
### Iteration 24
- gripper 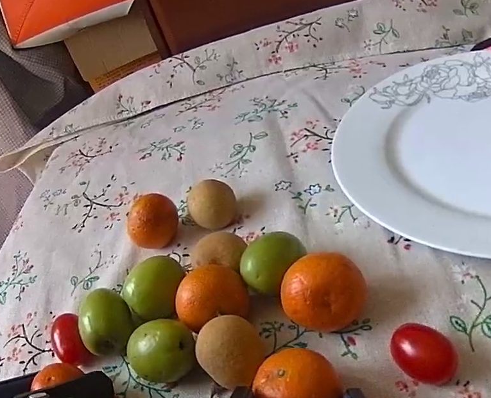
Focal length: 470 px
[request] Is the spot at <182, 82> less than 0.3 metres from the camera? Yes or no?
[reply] No

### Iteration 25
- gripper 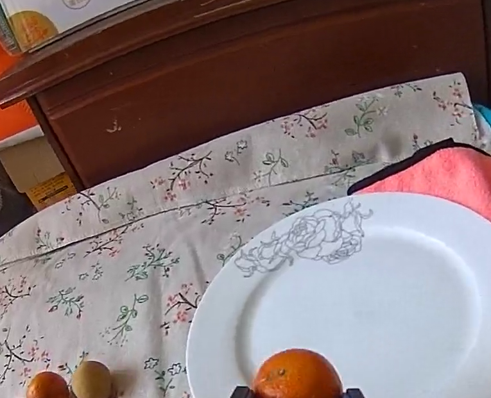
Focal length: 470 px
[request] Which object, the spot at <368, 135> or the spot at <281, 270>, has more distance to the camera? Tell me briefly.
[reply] That's the spot at <368, 135>.
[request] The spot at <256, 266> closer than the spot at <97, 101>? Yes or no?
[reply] Yes
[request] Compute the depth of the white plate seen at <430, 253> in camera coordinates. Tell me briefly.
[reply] 0.278 metres.
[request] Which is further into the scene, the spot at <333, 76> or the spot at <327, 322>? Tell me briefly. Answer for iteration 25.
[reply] Probably the spot at <333, 76>.
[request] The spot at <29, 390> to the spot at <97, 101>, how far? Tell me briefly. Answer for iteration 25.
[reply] Approximately 0.268 metres.
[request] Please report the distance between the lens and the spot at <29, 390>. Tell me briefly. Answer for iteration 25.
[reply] I'd estimate 0.272 metres.
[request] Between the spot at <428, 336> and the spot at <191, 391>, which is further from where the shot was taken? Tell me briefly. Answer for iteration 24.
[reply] The spot at <191, 391> sits farther back.
